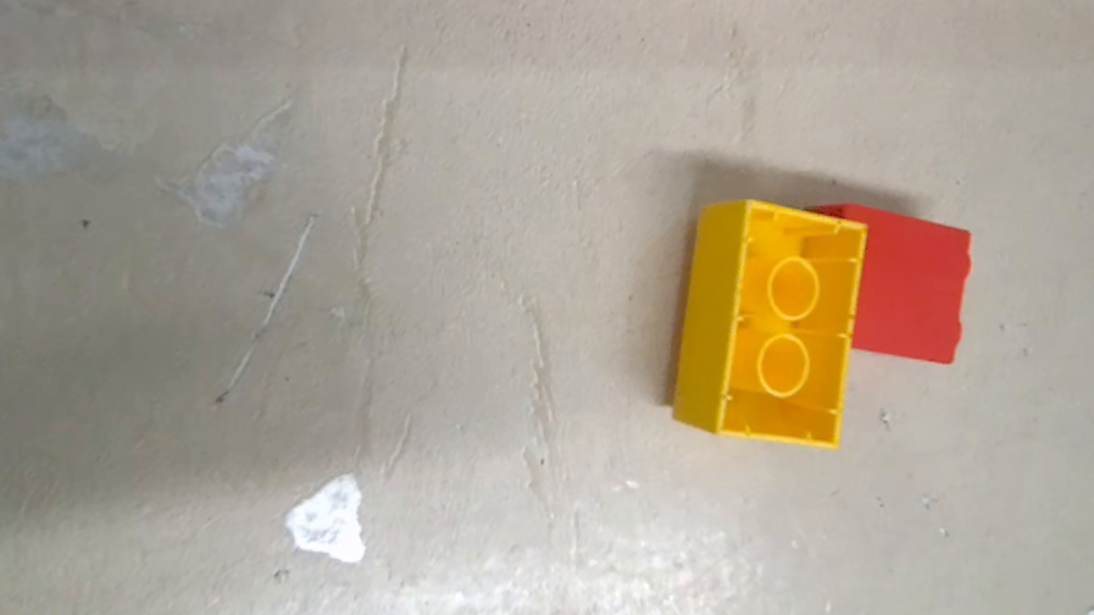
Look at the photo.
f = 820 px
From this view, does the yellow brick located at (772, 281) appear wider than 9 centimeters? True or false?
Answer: False
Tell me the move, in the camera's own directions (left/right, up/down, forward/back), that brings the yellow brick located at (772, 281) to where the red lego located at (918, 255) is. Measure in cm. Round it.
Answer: 4 to the right; 1 up; 2 forward
